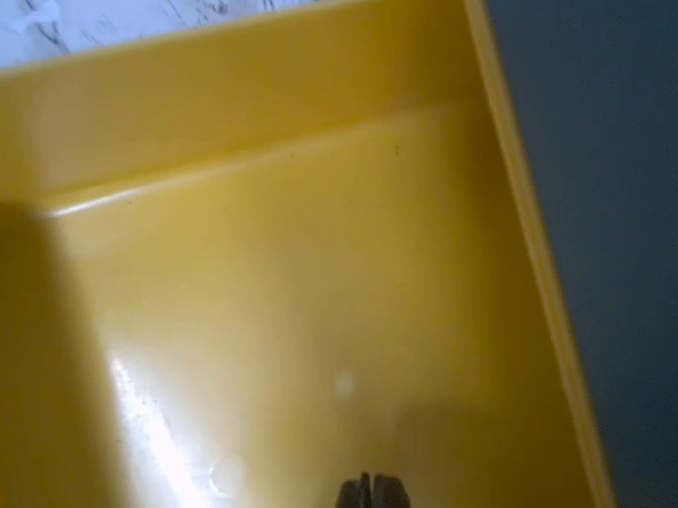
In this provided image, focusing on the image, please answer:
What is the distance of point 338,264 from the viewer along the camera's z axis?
134mm

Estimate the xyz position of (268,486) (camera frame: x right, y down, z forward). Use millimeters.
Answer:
(-22, 70, 123)

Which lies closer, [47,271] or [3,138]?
[3,138]

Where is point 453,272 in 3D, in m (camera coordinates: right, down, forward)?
(0.041, 0.006, 0.138)

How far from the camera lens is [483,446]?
132 mm

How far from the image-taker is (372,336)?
0.133m

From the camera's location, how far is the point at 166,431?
12.1 cm

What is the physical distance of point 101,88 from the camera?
8.2 centimetres

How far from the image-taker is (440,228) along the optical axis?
0.457ft

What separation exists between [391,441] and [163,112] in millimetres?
113

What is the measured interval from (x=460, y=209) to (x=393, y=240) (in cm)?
2.7

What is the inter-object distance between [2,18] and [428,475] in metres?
0.192

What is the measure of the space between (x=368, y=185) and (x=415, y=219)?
0.065 feet

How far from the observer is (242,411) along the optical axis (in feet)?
0.410

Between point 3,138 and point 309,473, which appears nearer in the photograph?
point 3,138

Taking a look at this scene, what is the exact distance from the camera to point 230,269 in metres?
0.129

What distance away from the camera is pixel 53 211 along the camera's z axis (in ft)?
0.409

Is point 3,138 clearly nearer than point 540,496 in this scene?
Yes

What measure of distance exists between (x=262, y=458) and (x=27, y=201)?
10.0cm

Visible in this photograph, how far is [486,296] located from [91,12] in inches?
6.19

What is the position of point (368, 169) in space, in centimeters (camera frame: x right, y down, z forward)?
(1.1, -2.7, 13.8)
